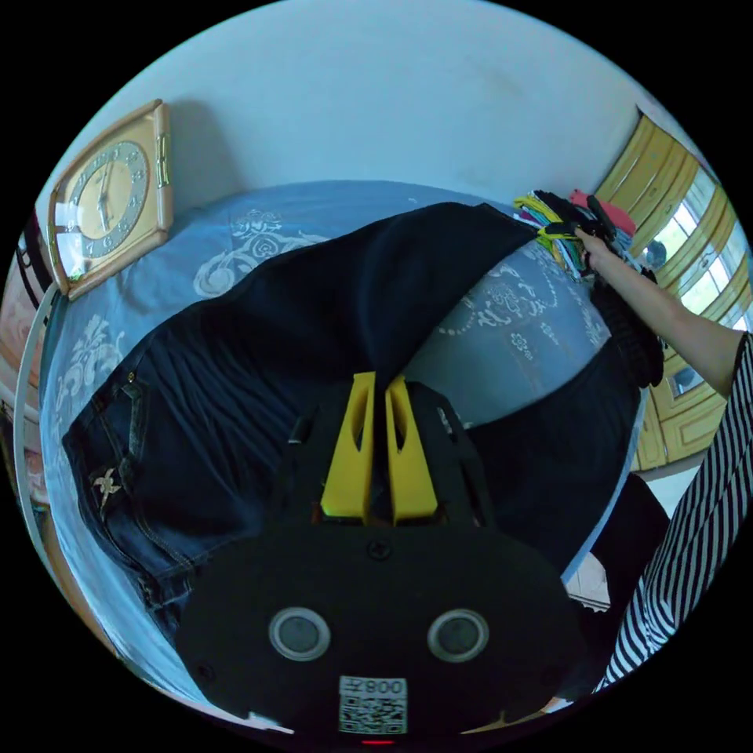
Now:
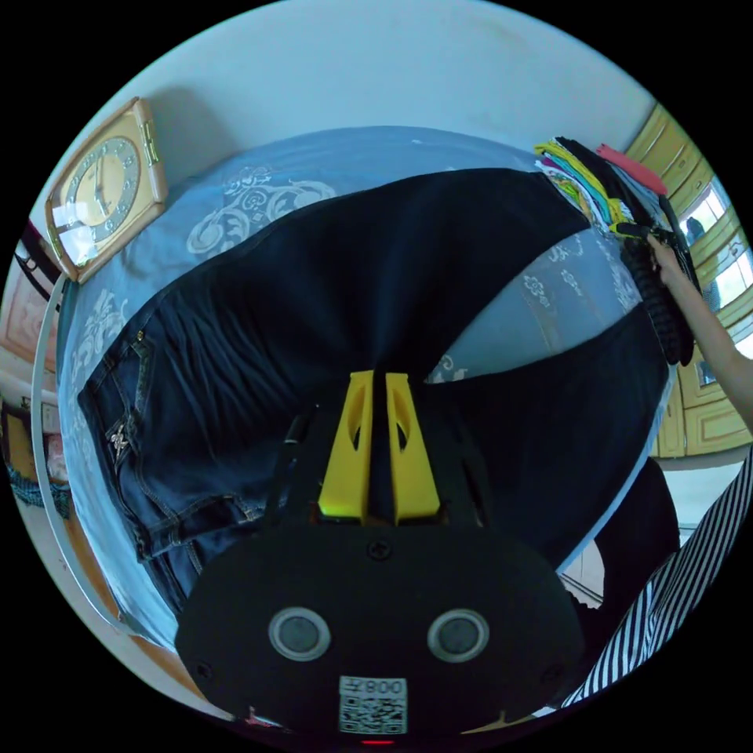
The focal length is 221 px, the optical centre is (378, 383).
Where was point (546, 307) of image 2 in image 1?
[529, 359]
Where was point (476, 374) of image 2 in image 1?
[478, 425]
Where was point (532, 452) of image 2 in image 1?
[527, 485]
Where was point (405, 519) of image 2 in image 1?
on the gripper
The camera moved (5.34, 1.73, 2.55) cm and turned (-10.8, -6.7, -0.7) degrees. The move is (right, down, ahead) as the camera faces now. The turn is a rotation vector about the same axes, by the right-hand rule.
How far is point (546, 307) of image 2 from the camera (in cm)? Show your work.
Match in image 1: (529, 359)
Lens distortion: too large to triangulate
Depth by eye ≈ 28.2 cm
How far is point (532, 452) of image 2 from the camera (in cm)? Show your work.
Match in image 1: (527, 485)
Lens distortion: too large to triangulate
Depth by eye ≈ 22.5 cm
